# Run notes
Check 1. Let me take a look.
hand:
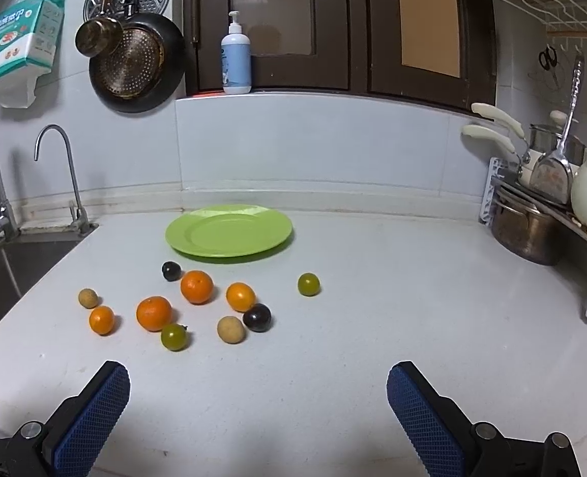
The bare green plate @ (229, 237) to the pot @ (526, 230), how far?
58.4 cm

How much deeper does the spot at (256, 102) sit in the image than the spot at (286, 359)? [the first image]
29.6 cm

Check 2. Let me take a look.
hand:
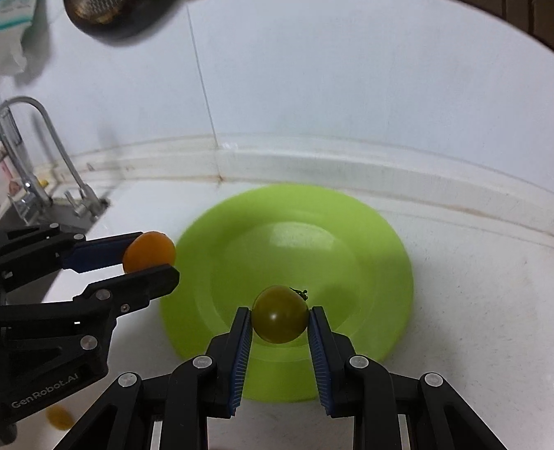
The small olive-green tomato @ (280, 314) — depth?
10.8 cm

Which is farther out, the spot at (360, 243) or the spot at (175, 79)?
the spot at (175, 79)

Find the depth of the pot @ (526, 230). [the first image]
50.7 cm

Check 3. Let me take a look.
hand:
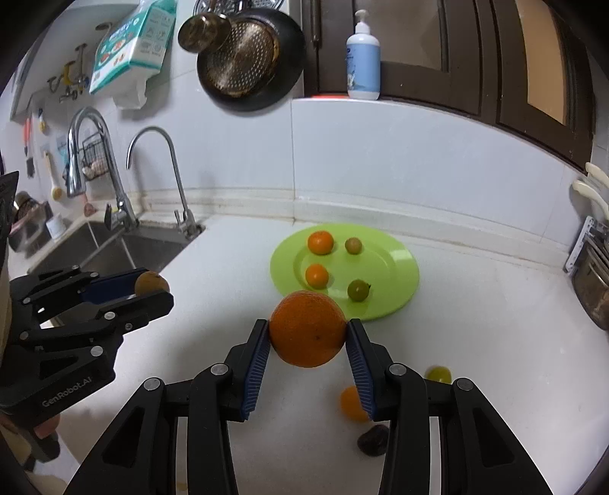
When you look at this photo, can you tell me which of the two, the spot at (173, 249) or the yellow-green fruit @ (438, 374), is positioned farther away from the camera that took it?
the spot at (173, 249)

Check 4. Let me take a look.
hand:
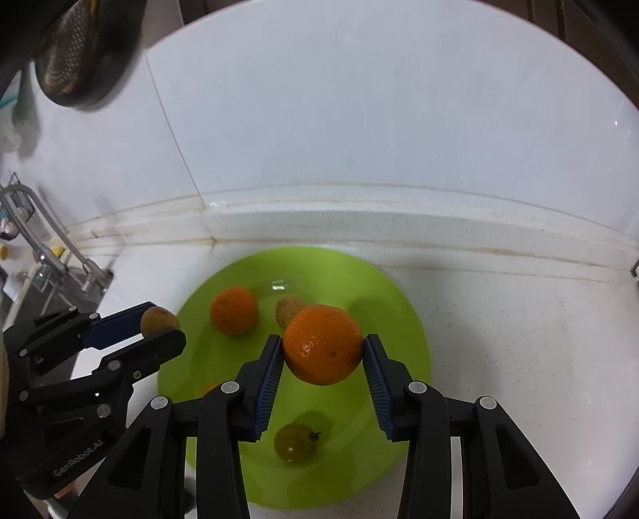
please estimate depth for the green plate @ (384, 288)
19.5 cm

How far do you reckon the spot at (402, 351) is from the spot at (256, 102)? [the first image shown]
51.7 cm

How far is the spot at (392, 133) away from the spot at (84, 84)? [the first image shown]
68.7 cm

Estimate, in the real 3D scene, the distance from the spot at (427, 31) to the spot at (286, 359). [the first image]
75.7 cm

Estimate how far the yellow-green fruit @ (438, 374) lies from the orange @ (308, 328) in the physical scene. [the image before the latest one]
17.4 cm

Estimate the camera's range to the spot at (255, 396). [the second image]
13.6 cm

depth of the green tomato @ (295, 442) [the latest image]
12.4 cm

